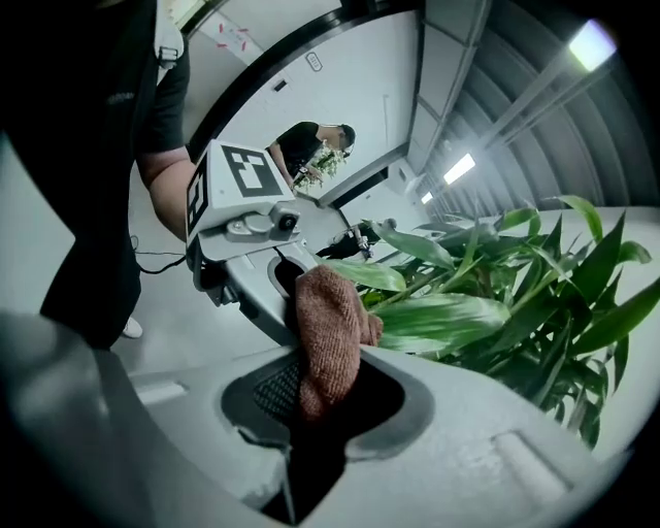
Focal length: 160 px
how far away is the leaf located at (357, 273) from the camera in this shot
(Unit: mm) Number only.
253
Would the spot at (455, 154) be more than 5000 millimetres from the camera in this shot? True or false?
false
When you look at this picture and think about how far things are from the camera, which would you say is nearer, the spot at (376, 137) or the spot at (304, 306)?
spot at (304, 306)
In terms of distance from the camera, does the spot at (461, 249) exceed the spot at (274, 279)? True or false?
true
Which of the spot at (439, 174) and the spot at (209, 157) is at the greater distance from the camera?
spot at (439, 174)
